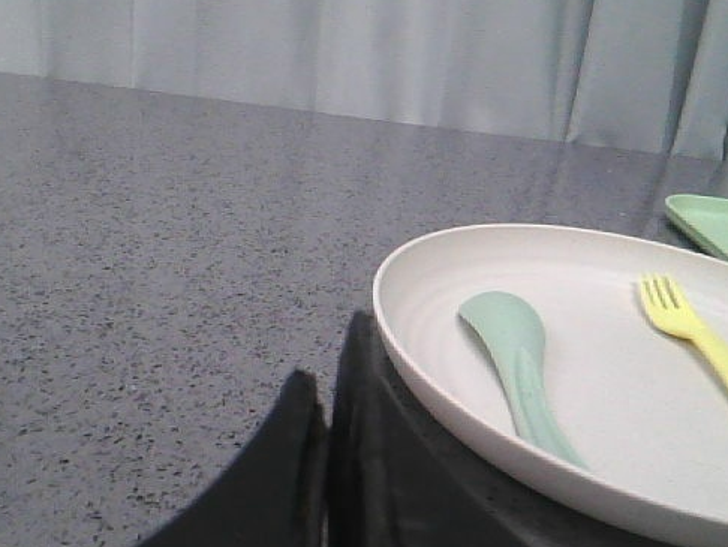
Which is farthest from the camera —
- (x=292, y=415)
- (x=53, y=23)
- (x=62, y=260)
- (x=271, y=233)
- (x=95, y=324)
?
(x=53, y=23)

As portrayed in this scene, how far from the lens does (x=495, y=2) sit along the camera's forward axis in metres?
0.71

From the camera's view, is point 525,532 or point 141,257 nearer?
point 525,532

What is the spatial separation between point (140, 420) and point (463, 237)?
195 millimetres

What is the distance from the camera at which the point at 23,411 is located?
9.81 inches

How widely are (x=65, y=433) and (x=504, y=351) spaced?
0.17 m

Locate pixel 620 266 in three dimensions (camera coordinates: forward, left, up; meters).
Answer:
(0.403, -0.139, 0.004)

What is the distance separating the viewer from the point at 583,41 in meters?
0.72

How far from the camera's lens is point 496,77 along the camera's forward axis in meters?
0.74

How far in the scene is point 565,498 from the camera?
0.23 meters

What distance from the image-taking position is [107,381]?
0.27 metres

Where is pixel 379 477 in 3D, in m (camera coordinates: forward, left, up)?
(0.086, -0.002, -0.024)

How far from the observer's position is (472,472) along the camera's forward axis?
0.25 meters

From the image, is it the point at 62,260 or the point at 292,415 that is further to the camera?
the point at 62,260

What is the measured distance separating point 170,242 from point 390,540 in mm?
343

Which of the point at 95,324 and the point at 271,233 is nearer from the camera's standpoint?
the point at 95,324

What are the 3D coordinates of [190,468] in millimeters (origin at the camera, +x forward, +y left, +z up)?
(235, 55, -62)

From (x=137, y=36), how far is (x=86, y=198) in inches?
13.02

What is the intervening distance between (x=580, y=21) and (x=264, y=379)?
574 millimetres

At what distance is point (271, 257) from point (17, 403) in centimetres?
17.0

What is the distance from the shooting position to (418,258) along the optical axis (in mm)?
355

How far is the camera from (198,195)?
18.64 inches

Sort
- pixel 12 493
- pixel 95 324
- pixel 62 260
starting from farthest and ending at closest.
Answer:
pixel 62 260 → pixel 95 324 → pixel 12 493
